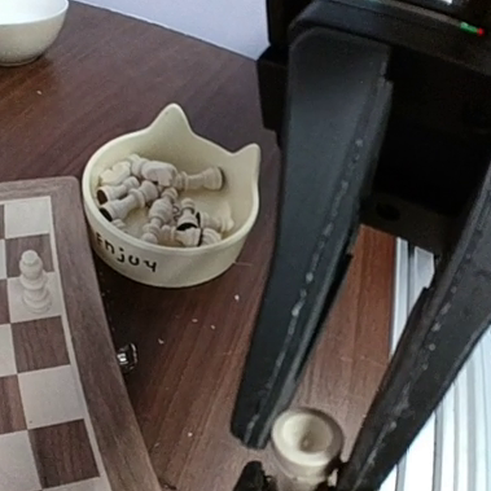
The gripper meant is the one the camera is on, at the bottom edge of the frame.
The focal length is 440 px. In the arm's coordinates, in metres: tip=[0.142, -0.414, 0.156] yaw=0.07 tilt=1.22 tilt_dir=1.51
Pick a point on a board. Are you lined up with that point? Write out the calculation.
Board: pixel (9, 450)
Spot straight below the gripper: (301, 482)
Offset right in the picture ≈ -0.105 m
Offset up in the picture ≈ 0.019 m
Picture right, in the arm's axes = (cos(yaw), sin(yaw)) = (cos(0.07), sin(0.07)) = (0.998, 0.070)
Picture up, in the arm's axes = (-sin(yaw), cos(yaw)) = (-0.070, 0.998)
Move = offset right × picture right + offset up × picture up = -0.105 × (0.998, 0.070) + 0.019 × (-0.070, 0.998) = (-0.106, 0.012) m
New position = tip + move = (0.142, -0.414) + (-0.106, 0.012) = (0.036, -0.402) m
Length of the move = √((-0.106)² + 0.012²) = 0.107 m
Lined up (within 0.02 m)? 0.107 ≥ 0.02, so no
